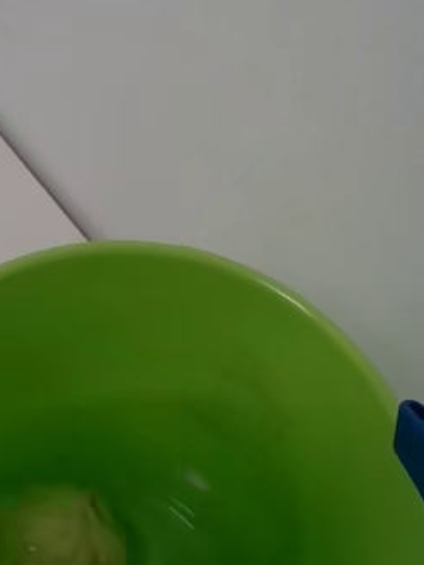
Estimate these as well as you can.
<question>Which is closer to the camera if you compare the point at (183, 504) and the point at (147, 271)?</question>
<answer>That's the point at (147, 271).</answer>
<question>Which is closer to the camera if you compare the point at (329, 312) and the point at (401, 482)?</question>
<answer>That's the point at (401, 482).</answer>
<question>Which is closer to the camera if you compare the point at (218, 441) and the point at (254, 315)?</question>
<answer>That's the point at (254, 315).</answer>
